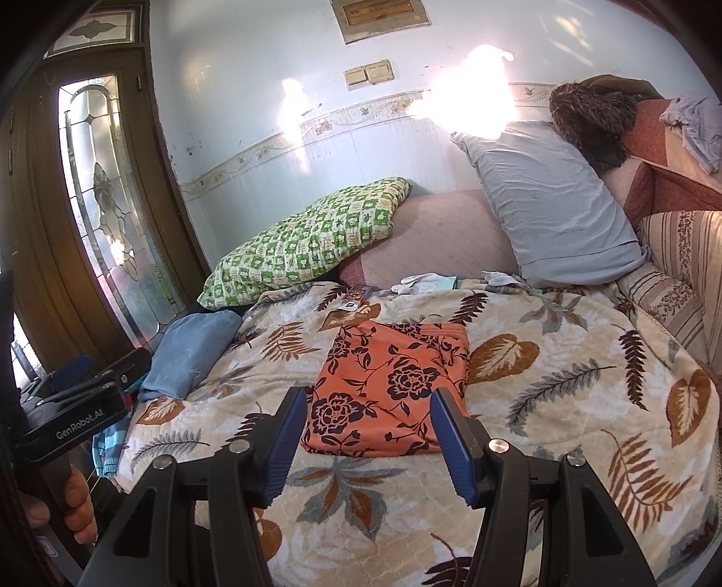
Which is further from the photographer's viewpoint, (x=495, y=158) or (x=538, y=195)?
(x=495, y=158)

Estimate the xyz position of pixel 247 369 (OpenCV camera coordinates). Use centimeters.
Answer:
(-27.4, 11.8, 59.3)

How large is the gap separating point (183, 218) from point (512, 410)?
1505mm

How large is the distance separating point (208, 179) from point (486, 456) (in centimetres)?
150.3

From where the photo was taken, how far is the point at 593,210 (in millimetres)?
469

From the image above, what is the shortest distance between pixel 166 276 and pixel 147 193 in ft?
1.388

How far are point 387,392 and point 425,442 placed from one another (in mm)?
102

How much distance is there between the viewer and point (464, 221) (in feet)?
2.245

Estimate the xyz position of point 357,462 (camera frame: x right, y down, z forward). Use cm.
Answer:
(-1.3, 20.1, 35.2)

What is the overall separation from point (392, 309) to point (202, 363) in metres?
0.497

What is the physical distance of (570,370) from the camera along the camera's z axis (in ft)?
1.231

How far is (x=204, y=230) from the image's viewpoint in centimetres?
123.4

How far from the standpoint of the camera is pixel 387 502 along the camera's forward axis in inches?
11.34

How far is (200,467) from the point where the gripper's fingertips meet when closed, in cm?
8.2

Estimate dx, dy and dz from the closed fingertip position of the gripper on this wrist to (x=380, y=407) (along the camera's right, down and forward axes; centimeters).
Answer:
(1.8, 8.7, 24.5)

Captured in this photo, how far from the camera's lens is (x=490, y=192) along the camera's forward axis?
62.5 centimetres

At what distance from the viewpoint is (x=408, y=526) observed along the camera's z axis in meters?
0.254

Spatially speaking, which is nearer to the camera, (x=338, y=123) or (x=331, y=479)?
(x=331, y=479)

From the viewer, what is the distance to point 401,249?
0.738 m

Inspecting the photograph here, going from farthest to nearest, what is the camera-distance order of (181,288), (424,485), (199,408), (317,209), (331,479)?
(181,288), (317,209), (199,408), (331,479), (424,485)

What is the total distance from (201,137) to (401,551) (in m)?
1.611

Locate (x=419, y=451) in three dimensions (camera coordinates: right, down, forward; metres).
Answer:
(0.069, 0.173, 0.329)

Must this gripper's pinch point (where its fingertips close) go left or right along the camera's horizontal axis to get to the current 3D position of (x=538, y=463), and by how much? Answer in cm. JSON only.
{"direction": "right", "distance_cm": 5.7}

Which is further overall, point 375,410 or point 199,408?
point 199,408

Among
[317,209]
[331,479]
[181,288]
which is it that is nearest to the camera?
[331,479]

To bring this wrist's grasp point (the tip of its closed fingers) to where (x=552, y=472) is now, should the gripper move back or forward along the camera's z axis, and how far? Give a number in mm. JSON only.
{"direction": "back", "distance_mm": 63}

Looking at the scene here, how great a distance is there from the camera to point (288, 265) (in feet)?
2.455
